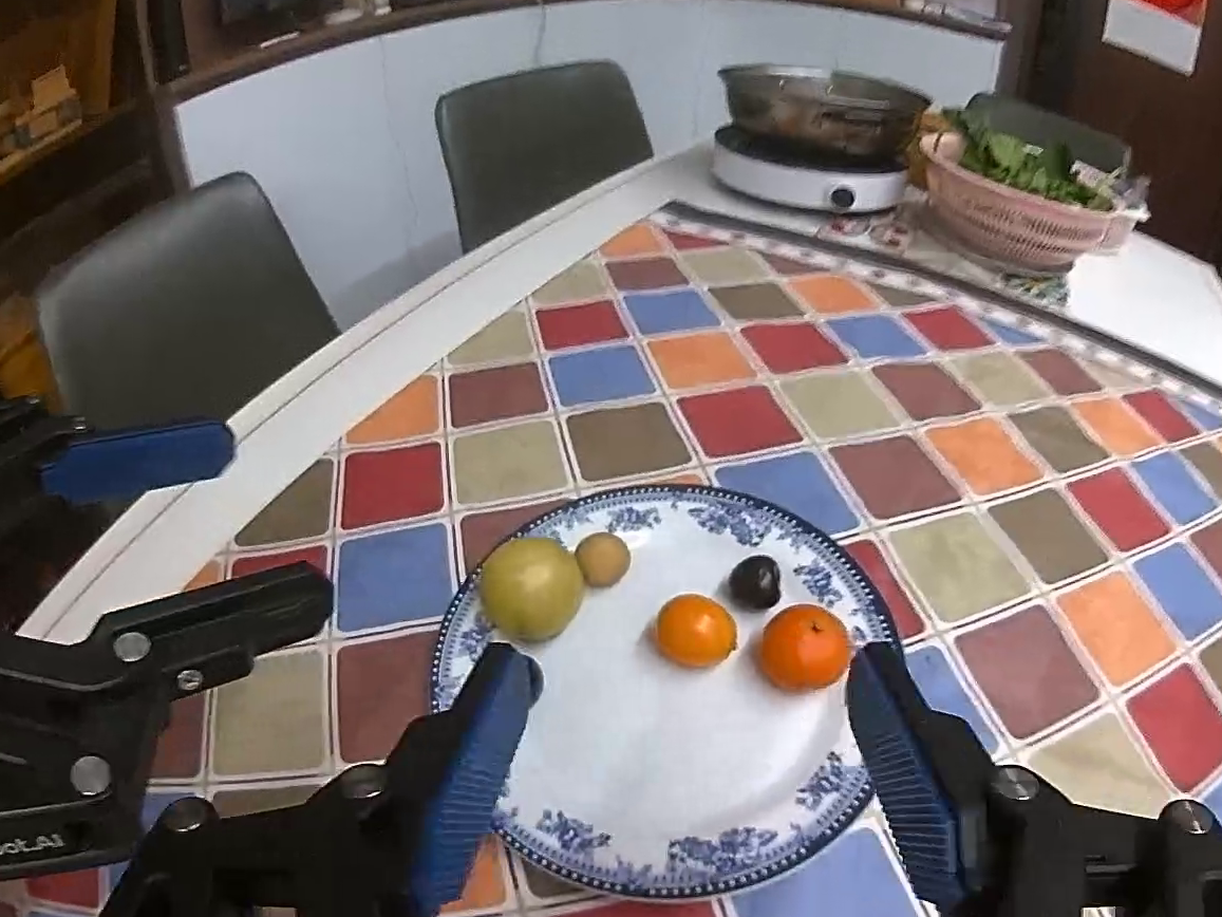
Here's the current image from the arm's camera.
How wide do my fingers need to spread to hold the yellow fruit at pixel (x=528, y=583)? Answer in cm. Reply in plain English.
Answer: From the image, the width of the yellow fruit at pixel (x=528, y=583) is estimated at 4.9 centimetres.
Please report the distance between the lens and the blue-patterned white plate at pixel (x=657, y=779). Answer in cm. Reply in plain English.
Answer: The blue-patterned white plate at pixel (x=657, y=779) appears at a camera distance of 25.5 centimetres.
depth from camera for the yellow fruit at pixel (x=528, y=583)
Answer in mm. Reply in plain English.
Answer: The yellow fruit at pixel (x=528, y=583) sits 280 millimetres from the camera.
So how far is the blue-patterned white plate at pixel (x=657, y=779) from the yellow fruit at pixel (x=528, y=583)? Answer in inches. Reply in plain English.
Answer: A string stretched from the blue-patterned white plate at pixel (x=657, y=779) to the yellow fruit at pixel (x=528, y=583) would measure 4.0 inches.
